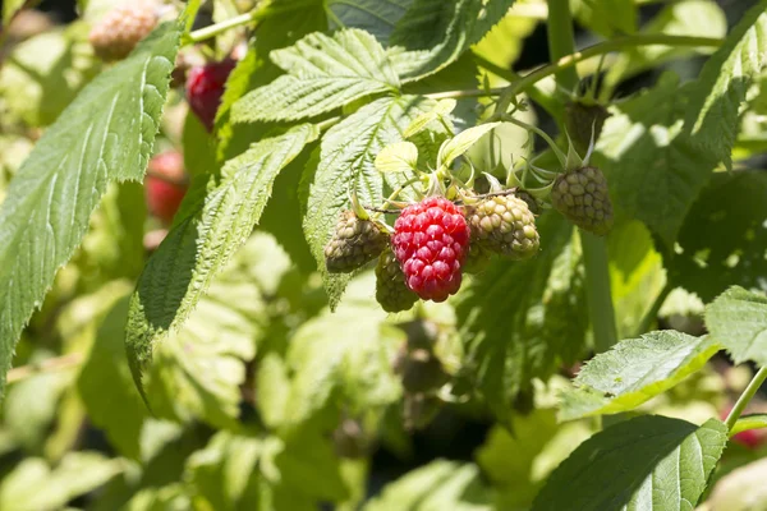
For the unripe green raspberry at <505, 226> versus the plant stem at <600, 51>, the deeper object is the plant stem.
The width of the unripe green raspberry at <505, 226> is 1.2 centimeters.
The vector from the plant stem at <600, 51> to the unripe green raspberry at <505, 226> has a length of 8.1 centimeters.
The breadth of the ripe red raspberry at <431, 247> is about 1.5 centimeters.
